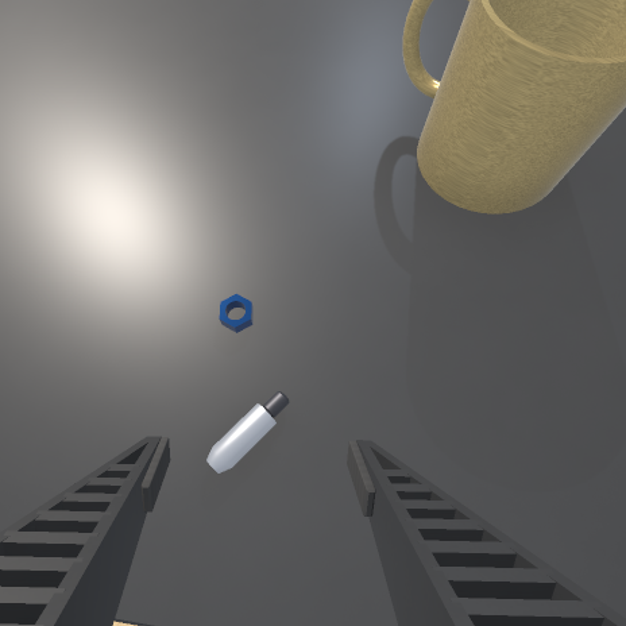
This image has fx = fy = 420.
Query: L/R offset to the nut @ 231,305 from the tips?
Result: left 1.8 centimetres
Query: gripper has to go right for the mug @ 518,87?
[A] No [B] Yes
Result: [B]
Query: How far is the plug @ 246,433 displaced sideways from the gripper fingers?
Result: left 0.7 centimetres
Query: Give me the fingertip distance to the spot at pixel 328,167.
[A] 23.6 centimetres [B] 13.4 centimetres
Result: [A]
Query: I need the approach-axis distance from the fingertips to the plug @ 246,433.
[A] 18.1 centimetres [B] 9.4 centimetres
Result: [B]
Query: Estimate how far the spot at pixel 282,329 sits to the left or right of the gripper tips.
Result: right 1.4 centimetres
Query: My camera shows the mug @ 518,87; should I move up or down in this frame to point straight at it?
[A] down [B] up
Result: [B]
